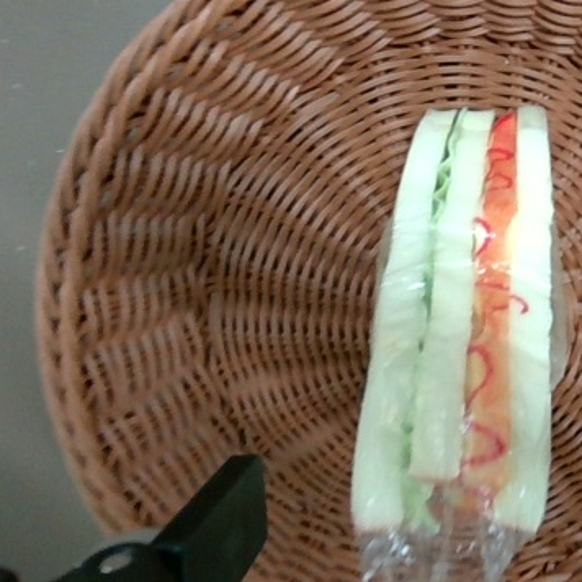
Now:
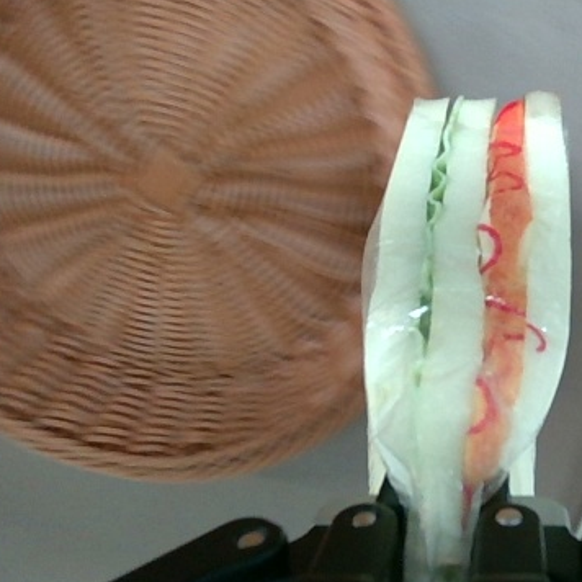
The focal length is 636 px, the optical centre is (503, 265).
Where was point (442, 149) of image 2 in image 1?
moved
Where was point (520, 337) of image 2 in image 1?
moved
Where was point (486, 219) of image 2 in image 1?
moved
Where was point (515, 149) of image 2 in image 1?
moved
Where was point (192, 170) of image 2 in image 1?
hidden
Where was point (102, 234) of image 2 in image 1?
[351, 345]
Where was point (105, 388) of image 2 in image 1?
[279, 536]
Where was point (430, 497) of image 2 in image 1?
moved
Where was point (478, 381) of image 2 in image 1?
moved
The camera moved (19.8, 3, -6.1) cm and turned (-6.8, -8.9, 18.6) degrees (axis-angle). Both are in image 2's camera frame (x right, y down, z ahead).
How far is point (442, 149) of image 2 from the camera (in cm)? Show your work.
Match in image 1: it moved, so can't triangulate
Depth ≈ 15.2 cm
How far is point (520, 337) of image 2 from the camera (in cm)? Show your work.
Match in image 1: it moved, so can't triangulate
Depth ≈ 12.8 cm
